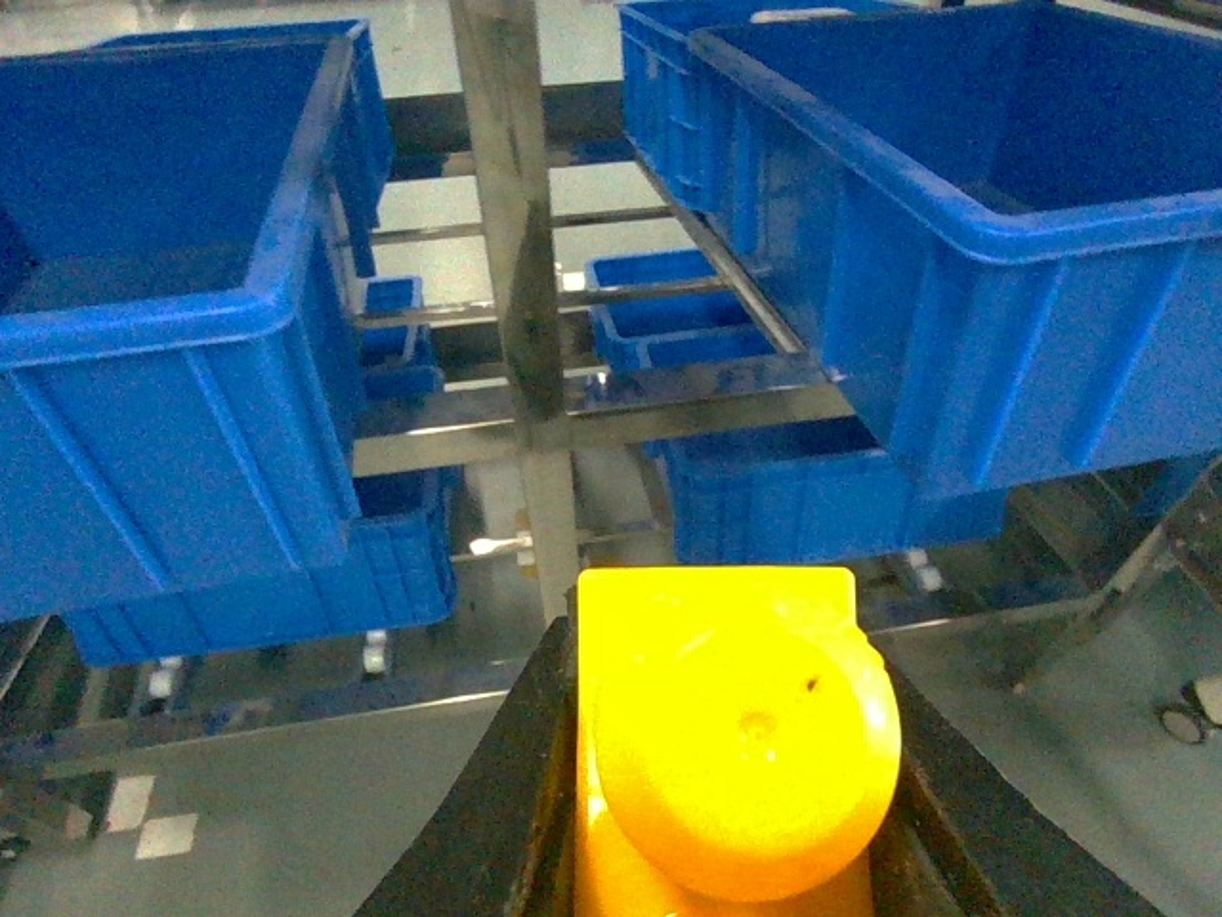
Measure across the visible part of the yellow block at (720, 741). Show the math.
Real size ≈ 3.0 cm
Endpoints: (577, 741), (902, 741)
Apparent size = 902 - 577 = 325 px
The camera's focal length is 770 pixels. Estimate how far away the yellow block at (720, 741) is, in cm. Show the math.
Depth = focal length · real size / apparent size = 770 · 3.0 / 325 = 7.1 cm
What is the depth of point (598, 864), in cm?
7.4
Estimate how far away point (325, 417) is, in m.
0.39
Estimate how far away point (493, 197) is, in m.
0.42
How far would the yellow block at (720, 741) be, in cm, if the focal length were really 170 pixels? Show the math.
Depth = focal length · real size / apparent size = 170 · 3.0 / 325 = 1.6 cm
